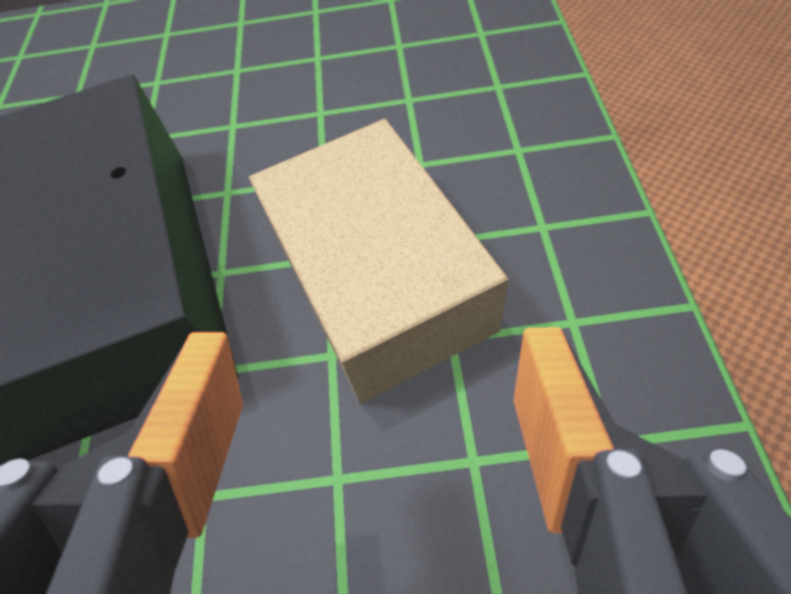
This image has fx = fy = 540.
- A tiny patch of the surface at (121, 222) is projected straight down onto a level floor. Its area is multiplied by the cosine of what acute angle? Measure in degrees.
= 0
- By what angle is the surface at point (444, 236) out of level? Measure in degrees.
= 0
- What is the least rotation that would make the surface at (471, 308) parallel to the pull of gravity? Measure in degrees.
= 0
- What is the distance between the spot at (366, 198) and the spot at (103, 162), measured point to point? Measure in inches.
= 4
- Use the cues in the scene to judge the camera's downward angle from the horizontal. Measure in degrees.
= 58
